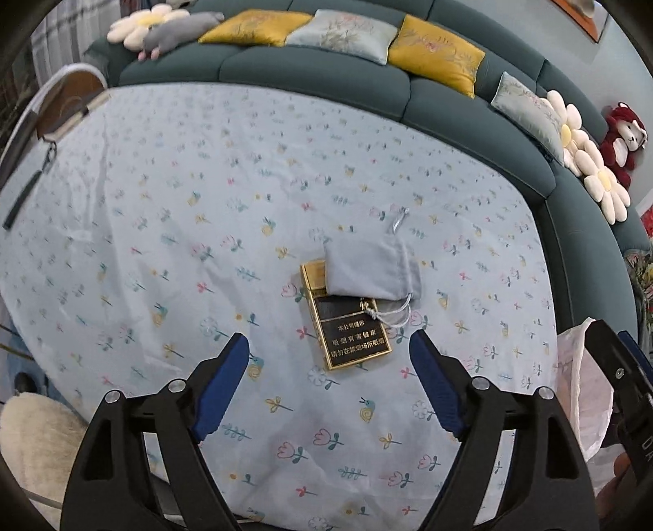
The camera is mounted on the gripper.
### Which one is farther, camera-wise: point (210, 172) or the flowered tablecloth at (163, 229)?
point (210, 172)

### Which is further off, the grey drawstring pouch at (372, 270) or point (475, 222)?
point (475, 222)

### camera to point (294, 268) distance pls
about 22.8 cm

### Which would the camera see as farther away: point (231, 348) or point (328, 414)?
point (328, 414)

### Relative to the camera, is point (531, 291) nearer than point (142, 112)? Write 1 for yes and 0 for no.
1

### How far is it from point (294, 268) over to point (531, 291)?
about 32.6 cm

### dist the flowered tablecloth at (163, 229) to the grey drawstring pouch at (372, 270)?
about 21.5 cm

